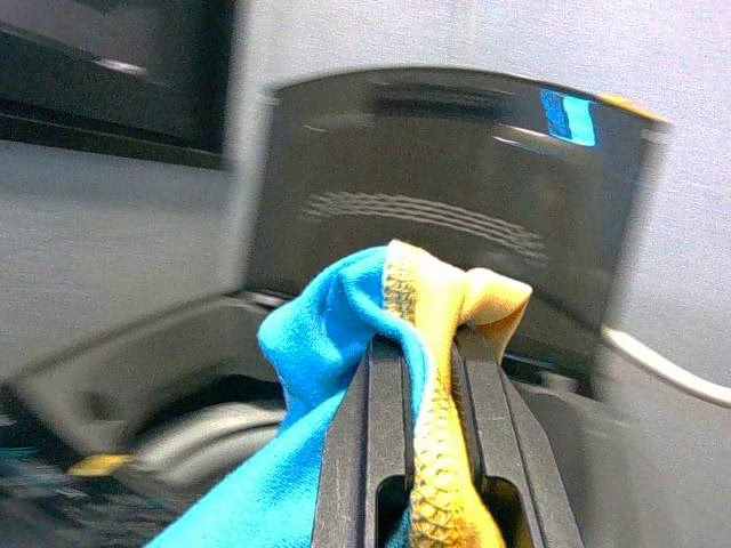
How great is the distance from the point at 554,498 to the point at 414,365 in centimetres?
2.9

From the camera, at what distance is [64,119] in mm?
476

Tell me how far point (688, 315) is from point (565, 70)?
33.4 cm

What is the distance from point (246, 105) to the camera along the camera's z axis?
702 mm

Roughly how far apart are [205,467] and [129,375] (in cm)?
14.5

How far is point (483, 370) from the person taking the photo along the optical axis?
0.08 meters

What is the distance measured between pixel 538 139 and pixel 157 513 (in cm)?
43.3

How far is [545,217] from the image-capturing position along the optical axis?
18.12 inches

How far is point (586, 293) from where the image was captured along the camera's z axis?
45.1 cm

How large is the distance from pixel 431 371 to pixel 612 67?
0.61 metres

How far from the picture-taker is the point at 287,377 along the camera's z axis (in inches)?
4.27

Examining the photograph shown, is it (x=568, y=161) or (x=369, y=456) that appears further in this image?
(x=568, y=161)

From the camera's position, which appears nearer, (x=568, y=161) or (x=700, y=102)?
(x=568, y=161)

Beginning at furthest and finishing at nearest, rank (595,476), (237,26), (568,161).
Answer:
(237,26), (568,161), (595,476)

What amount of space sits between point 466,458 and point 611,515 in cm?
36.1

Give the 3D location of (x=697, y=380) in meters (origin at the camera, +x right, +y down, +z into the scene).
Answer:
(0.293, 0.103, 0.411)

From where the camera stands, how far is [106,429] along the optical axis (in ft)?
1.07

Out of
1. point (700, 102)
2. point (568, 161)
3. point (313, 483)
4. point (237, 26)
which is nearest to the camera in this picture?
point (313, 483)

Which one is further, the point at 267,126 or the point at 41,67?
the point at 267,126

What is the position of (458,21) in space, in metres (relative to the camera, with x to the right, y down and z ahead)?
(0.120, -0.328, 0.617)

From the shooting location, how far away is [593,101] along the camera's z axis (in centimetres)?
43.2

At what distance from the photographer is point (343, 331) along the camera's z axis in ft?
0.34

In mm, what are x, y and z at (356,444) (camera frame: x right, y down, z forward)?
(-2, 27, 70)
